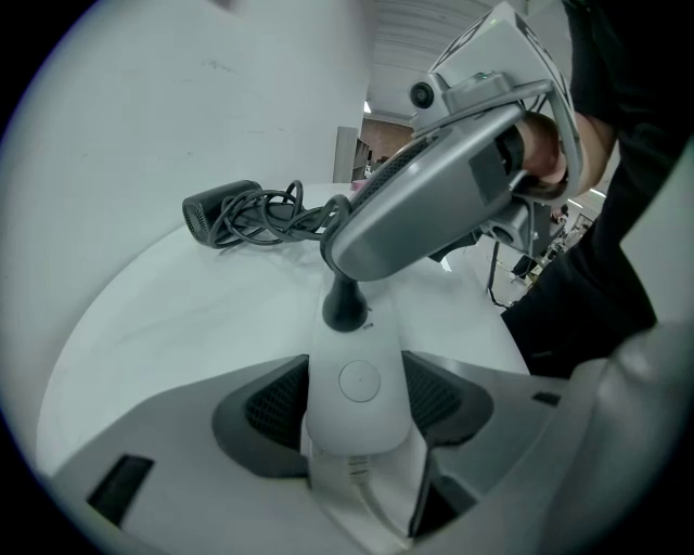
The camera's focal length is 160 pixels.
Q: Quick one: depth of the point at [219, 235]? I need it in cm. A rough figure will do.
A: 18cm
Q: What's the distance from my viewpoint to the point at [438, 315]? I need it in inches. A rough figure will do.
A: 6in
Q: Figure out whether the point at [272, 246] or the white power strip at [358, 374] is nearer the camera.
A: the white power strip at [358, 374]
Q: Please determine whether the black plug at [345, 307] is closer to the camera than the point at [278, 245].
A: yes
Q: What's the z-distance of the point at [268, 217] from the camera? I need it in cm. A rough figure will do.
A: 16cm
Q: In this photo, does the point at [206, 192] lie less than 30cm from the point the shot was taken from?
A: yes
